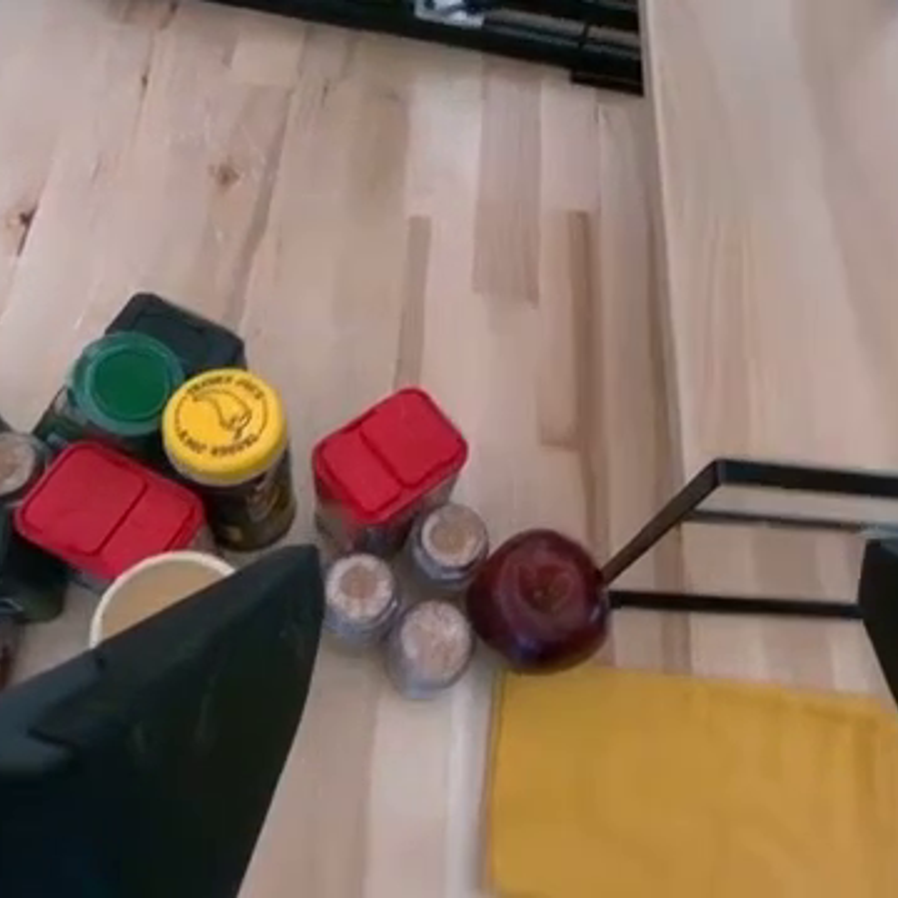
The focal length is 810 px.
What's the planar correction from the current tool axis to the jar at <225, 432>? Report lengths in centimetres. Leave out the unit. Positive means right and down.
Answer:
[-13.1, 5.6]
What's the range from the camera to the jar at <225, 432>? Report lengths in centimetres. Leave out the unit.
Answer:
33.1
